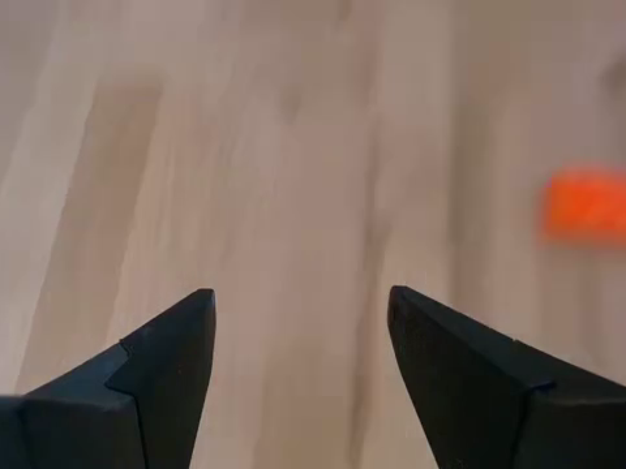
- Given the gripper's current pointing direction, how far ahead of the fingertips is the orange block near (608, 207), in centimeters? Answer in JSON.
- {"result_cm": 10.7}
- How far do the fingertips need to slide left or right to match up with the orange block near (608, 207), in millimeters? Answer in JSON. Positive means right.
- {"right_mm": 164}
